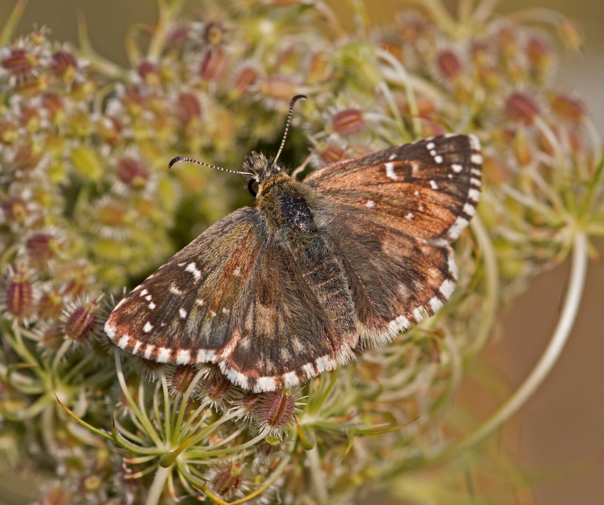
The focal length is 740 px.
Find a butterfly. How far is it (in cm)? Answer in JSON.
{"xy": [309, 265], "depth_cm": 4.9}
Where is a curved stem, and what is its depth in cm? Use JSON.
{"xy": [546, 356], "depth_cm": 5.6}
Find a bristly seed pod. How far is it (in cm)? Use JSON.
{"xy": [81, 320], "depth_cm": 4.7}
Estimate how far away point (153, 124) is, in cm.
5.6
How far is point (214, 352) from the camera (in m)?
0.04
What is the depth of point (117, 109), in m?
0.06
